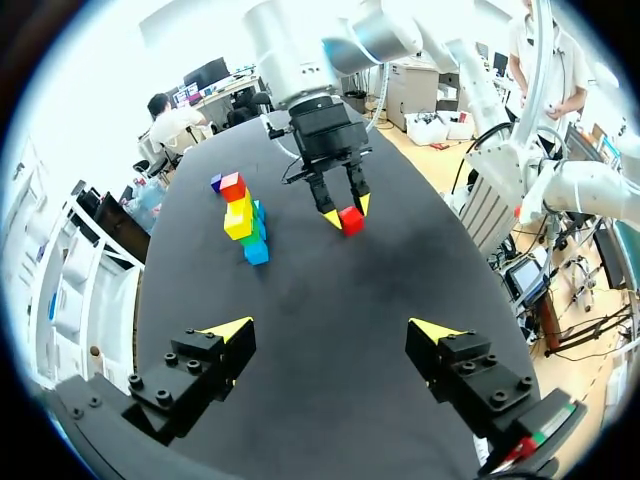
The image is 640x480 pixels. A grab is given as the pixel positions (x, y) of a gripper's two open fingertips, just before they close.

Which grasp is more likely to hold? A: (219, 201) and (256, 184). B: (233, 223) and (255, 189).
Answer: A

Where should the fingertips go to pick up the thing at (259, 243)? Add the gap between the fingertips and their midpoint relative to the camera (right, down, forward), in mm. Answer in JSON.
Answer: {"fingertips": [[217, 209], [257, 196]], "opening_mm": 71, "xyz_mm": [-140, -64, 291]}

